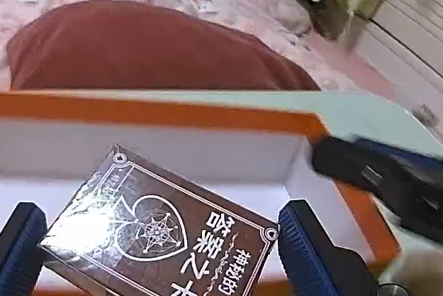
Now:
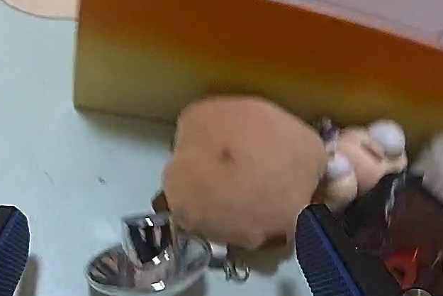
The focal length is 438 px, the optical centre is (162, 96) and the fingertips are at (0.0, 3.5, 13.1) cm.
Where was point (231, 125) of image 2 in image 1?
out of view
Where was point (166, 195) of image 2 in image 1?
out of view
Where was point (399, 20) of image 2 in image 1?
[236, 177]
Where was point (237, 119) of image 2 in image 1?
out of view
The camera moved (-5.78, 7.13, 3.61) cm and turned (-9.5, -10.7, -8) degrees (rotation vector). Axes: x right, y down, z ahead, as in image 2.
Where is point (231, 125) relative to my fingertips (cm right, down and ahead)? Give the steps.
Match in image 1: out of view, so can't triangulate
Depth ≈ 14.1 cm
Right of the camera = (x - centre x) * depth / focal length = (231 - 162) * 14.1 / 438 = 2.2 cm
Down from the camera = (y - centre y) * depth / focal length = (125 - 96) * 14.1 / 438 = 0.9 cm
From the fingertips = (right, down, depth) - fingertips = (2.2, 0.9, 14.1) - (0.0, 3.5, 13.1) = (2.2, -2.6, 1.0) cm
Between the fingers? no
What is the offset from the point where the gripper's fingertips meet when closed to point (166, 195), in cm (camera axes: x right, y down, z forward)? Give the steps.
Match in image 1: out of view, so can't triangulate
Depth ≈ 13.7 cm
Right of the camera = (x - centre x) * depth / focal length = (166 - 162) * 13.7 / 438 = 0.1 cm
Down from the camera = (y - centre y) * depth / focal length = (195 - 96) * 13.7 / 438 = 3.1 cm
From the fingertips = (right, down, depth) - fingertips = (0.1, 3.1, 13.7) - (0.0, 3.5, 13.1) = (0.1, -0.4, 0.6) cm
Between the fingers? maybe
